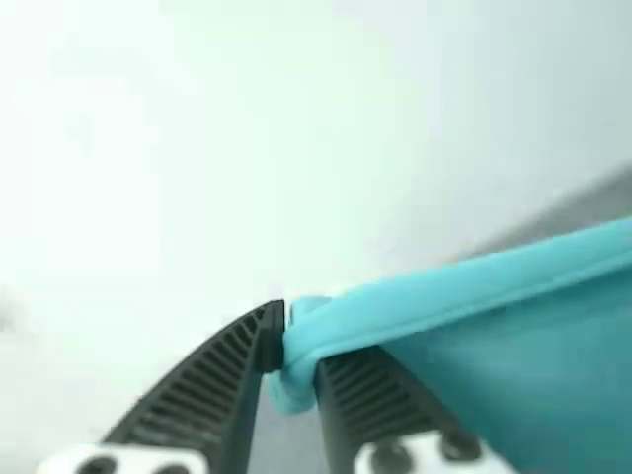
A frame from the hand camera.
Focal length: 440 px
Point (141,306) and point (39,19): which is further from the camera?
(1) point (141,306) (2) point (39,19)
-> (1)
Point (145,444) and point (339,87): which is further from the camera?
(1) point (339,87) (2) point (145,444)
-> (1)
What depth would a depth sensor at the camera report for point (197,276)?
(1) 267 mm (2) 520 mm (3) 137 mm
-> (2)
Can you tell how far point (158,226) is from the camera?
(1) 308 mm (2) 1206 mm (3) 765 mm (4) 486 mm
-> (4)
